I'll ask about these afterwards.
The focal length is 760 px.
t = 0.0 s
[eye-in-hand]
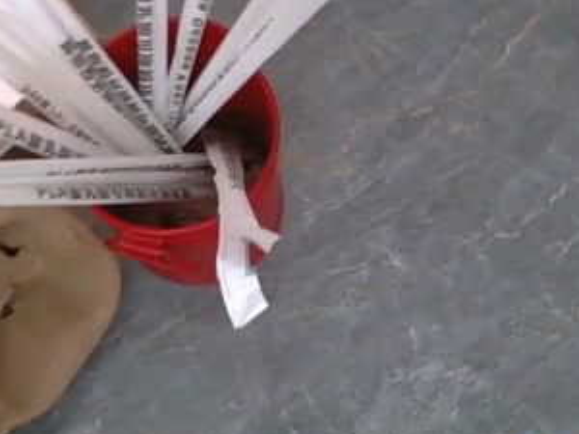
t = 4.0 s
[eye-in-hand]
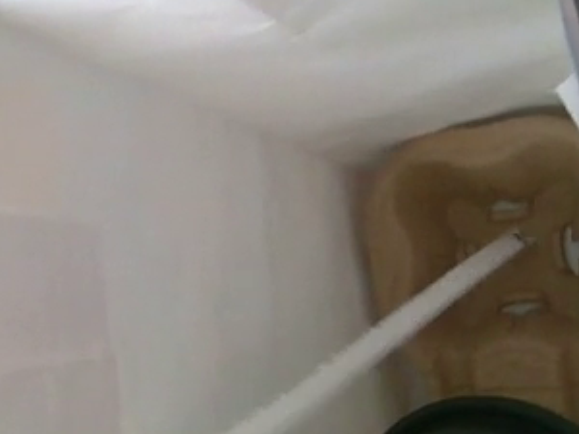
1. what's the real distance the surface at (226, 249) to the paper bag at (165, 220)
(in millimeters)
36
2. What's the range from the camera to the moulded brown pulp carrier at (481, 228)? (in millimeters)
351
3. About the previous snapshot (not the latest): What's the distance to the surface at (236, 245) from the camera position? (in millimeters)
219
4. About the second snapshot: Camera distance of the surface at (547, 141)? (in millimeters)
317
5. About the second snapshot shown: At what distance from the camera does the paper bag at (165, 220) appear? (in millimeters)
221
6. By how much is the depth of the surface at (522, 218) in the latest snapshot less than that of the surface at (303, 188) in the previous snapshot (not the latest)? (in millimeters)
76
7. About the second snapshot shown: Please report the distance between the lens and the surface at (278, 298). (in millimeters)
277
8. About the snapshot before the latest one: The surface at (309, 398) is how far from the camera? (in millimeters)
390
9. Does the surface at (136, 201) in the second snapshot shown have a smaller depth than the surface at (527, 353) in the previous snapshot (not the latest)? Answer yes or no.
yes
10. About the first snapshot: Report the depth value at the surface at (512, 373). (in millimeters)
394
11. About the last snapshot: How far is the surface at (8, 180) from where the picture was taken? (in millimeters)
161
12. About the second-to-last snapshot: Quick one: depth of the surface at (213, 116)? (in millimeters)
370
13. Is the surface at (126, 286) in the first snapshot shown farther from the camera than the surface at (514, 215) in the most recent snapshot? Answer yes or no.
yes
